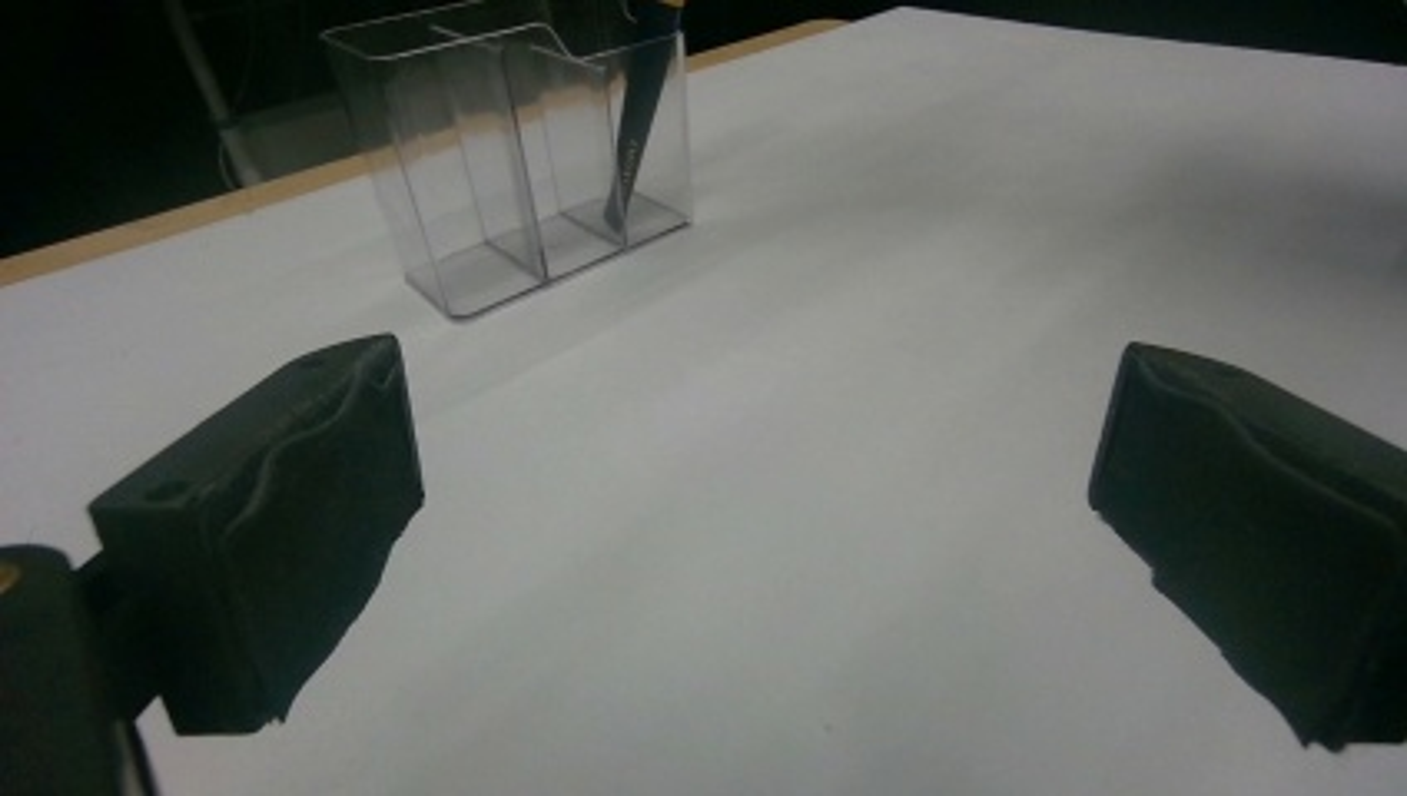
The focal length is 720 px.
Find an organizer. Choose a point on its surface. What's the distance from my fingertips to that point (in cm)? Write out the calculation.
Where the fingertips would meet: pixel (768, 411), depth: about 11.2 cm
Organizer: pixel (482, 84), depth: about 25.1 cm
Forward = object depth - fingertip depth = 25.1 - 11.2 = 13.9 cm
Right of the fingertips: about -8.7 cm
Down from the fingertips: about -11.2 cm
Distance = sqrt(forward^2 + right^2 + down^2) = sqrt(13.9^2 + (-8.7)^2 + (-11.2)^2) = 19.9 cm
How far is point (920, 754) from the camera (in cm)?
15.1
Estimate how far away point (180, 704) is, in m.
0.065
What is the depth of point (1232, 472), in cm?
6.7
